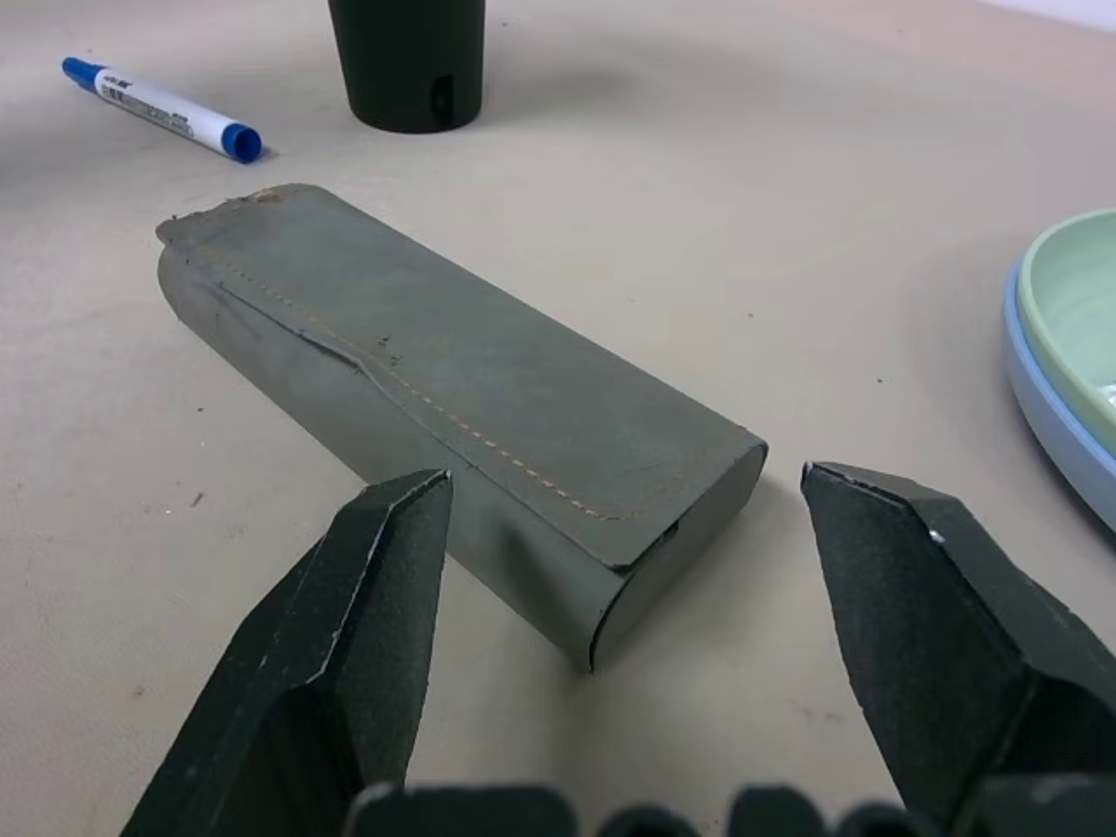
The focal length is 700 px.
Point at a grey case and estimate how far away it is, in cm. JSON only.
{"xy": [598, 478], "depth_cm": 12.0}
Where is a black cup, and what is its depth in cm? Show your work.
Position in the image: (412, 53)
Edge pixels: (342, 66), (482, 66)
Size in the image = 482 - 342 = 140 px
Real size ≈ 5.1 cm
Distance = focal length * real size / size in the image = 700 * 5.1 / 140 = 25.5 cm
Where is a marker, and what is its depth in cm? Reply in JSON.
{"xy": [164, 108], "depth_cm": 24.7}
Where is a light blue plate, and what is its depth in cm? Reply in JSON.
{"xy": [1068, 443], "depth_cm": 14.3}
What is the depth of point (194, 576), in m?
0.127
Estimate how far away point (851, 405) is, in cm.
16.8
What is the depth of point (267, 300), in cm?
15.5
